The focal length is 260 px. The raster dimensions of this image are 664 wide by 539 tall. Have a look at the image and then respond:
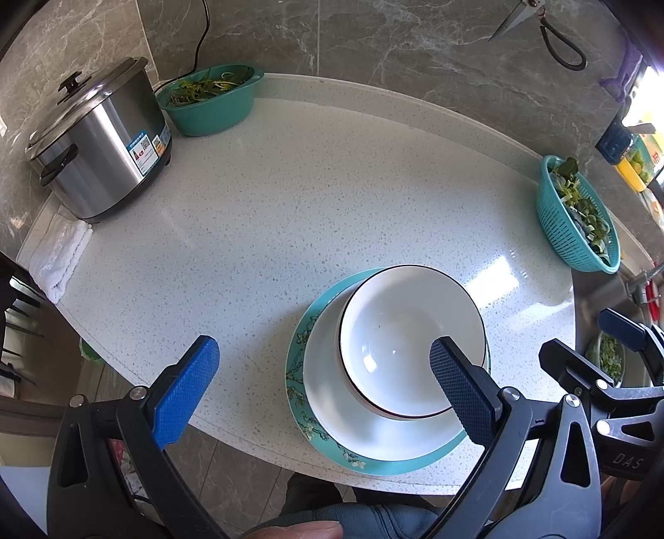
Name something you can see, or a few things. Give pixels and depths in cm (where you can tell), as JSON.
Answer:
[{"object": "white plate", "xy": [332, 398], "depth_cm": 15.2}, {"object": "teal flowered plate", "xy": [415, 462], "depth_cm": 16.0}, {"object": "white cloth", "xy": [62, 252]}, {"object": "steel rice cooker", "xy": [99, 141]}]

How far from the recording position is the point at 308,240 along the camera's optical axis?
29.0 cm

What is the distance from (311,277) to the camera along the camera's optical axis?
271 mm

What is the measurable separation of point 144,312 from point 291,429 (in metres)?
0.211

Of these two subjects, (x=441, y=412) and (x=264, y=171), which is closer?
(x=441, y=412)

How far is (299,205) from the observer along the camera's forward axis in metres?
0.311

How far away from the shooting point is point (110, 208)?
271 mm

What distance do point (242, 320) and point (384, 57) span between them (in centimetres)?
43.8

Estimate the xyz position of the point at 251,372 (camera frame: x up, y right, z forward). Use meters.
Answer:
(-0.102, -0.072, 0.227)

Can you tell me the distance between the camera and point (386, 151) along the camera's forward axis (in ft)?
1.189

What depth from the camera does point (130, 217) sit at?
30.1cm

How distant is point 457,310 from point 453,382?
10.0cm

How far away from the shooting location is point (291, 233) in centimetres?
29.3

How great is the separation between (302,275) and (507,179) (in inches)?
15.99

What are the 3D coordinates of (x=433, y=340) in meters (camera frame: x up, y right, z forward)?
(-0.058, 0.085, 0.185)

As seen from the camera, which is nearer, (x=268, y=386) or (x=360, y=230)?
(x=268, y=386)

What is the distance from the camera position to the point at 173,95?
12.57 inches

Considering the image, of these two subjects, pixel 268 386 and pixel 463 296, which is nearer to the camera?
pixel 463 296
